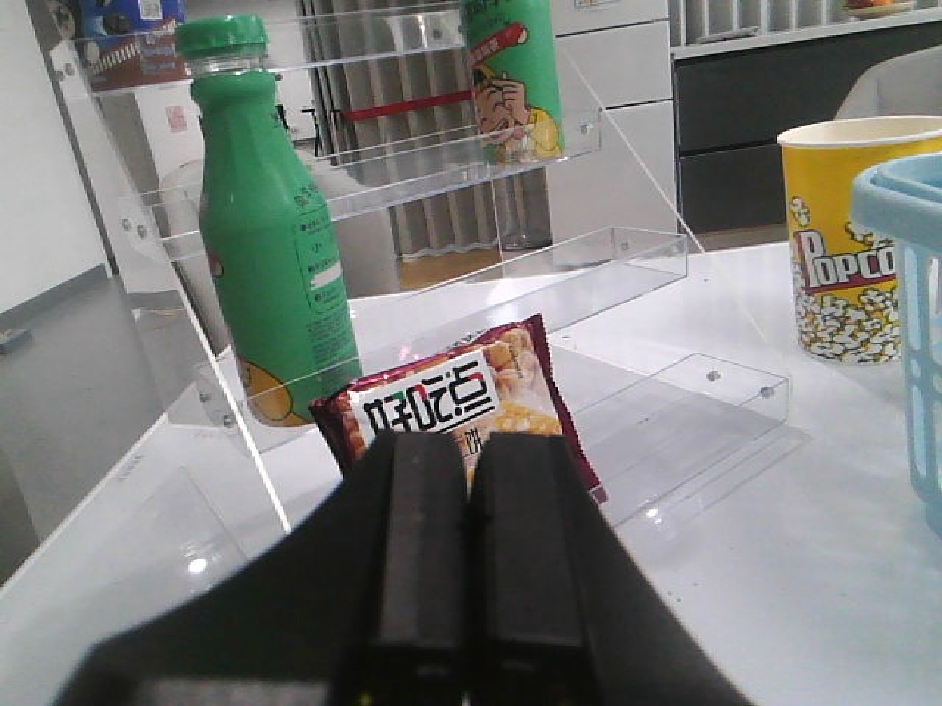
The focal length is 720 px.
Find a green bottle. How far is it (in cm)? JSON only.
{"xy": [267, 227], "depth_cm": 35.5}
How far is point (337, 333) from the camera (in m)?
0.388
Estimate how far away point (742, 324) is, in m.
0.687
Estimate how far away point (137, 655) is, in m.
0.061
